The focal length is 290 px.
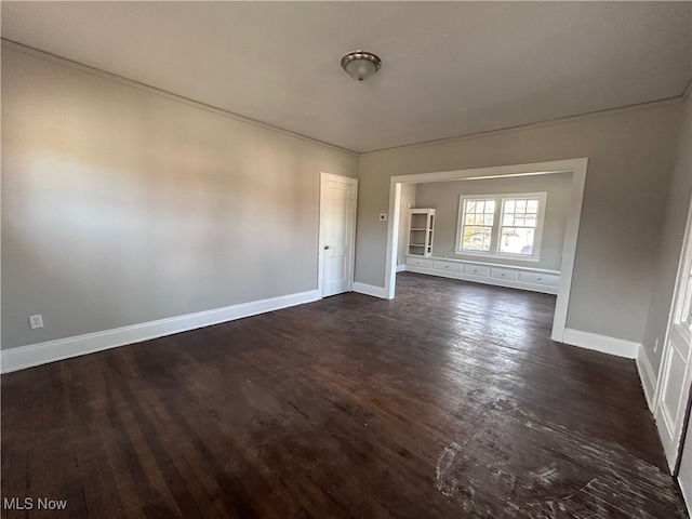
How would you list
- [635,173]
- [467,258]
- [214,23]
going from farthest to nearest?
[467,258], [635,173], [214,23]

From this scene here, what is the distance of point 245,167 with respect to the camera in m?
3.93

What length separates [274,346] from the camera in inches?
128

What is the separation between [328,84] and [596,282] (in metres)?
3.76

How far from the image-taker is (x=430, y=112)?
3.40 metres

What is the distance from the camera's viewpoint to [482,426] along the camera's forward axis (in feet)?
6.77

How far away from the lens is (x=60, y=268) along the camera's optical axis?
269cm

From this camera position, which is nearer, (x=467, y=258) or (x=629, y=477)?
(x=629, y=477)

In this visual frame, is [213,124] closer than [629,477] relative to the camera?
No

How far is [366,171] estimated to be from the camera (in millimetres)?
5566

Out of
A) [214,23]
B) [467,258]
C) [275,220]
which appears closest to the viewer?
[214,23]

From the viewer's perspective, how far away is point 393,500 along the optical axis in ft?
4.86

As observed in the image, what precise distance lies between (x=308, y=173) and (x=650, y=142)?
421 centimetres

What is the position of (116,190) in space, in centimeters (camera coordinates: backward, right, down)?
(-292, -236, -70)

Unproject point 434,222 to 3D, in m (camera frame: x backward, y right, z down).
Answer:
(-8.10, 2.50, -1.06)

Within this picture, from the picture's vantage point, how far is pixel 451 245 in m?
7.84

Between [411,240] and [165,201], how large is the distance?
6.66 meters

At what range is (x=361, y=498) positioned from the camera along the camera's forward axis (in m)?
1.49

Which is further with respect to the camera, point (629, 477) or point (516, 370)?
point (516, 370)

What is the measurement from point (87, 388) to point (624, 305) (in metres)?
5.38

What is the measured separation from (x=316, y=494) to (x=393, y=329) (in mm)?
2557

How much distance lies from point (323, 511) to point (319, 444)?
0.44 metres

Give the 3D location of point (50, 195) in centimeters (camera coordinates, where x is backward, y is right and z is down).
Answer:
(-258, -268, -58)
